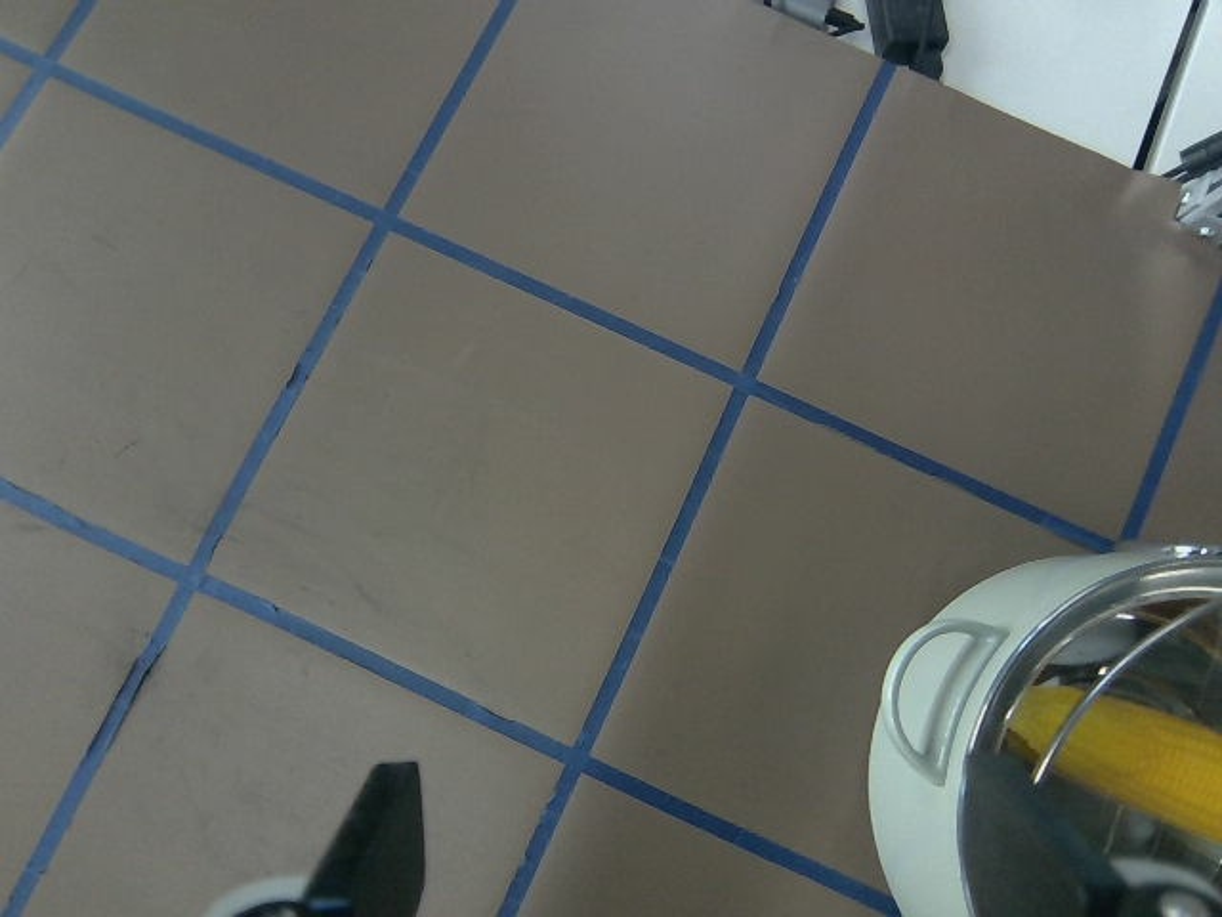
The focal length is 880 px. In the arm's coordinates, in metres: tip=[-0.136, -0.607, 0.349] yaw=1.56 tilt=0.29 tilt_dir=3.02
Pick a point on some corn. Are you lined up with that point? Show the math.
Corn: at (1148, 759)
Spot straight below the gripper: (618, 673)
Offset right in the picture ≈ 0.244 m
Offset up in the picture ≈ -0.036 m
Picture right, in the arm's axes = (cos(yaw), sin(yaw)) = (cos(1.56), sin(1.56)) = (0.011, 1.000)
Picture up, in the arm's axes = (-sin(yaw), cos(yaw)) = (-1.000, 0.011)
Move = offset right * picture right + offset up * picture up = 0.244 * (0.011, 1.000) + (-0.036) * (-1.000, 0.011) = (0.039, 0.244) m
Goal = tip + move = (-0.136, -0.607) + (0.039, 0.244) = (-0.097, -0.363) m
Distance to move = sqrt(0.039^2 + 0.244^2) = 0.247 m
Lined up (within 0.02 m)? 0.247 >= 0.02, so no
